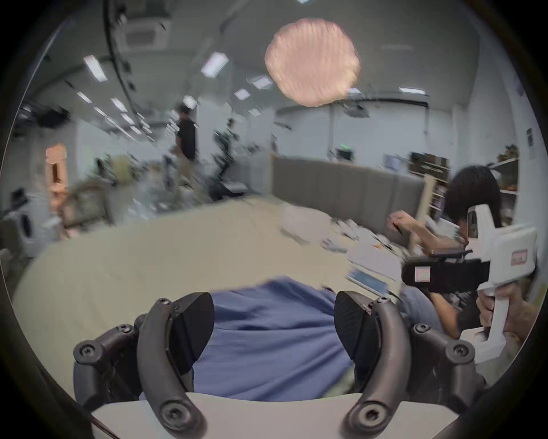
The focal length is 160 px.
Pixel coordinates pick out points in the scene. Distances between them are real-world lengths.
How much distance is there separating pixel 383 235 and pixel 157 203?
3.73 meters

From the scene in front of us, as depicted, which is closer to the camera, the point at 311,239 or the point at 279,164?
the point at 311,239

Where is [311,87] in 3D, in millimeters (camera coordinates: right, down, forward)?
(331, -1174, 1099)

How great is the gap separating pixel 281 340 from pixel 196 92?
8.42 metres

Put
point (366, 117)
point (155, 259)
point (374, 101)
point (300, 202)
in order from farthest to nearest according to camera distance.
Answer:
point (366, 117) → point (374, 101) → point (300, 202) → point (155, 259)

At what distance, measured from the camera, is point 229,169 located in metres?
2.79

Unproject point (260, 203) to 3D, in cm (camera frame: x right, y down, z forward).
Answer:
(-10.9, -12.6, 122.1)

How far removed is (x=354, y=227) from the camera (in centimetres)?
79.3

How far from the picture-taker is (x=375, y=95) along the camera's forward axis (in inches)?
158.43

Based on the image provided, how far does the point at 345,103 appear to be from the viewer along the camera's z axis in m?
5.56

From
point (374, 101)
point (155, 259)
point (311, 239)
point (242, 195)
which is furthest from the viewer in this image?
point (374, 101)

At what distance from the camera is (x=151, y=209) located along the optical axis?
97.09 inches

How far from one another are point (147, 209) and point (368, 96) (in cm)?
775.7

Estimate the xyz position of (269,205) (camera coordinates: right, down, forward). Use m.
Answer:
(-0.041, -0.107, 1.182)

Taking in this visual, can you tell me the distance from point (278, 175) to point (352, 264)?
0.96 m

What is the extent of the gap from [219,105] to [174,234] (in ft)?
21.19

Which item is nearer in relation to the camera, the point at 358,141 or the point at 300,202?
the point at 300,202

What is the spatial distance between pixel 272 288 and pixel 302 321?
13.3cm

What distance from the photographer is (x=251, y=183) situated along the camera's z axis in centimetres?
376.0

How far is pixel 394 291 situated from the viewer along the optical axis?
40.4cm

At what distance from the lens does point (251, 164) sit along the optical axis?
140.09 inches

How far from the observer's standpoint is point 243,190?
290.2cm

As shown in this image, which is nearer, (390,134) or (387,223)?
(387,223)
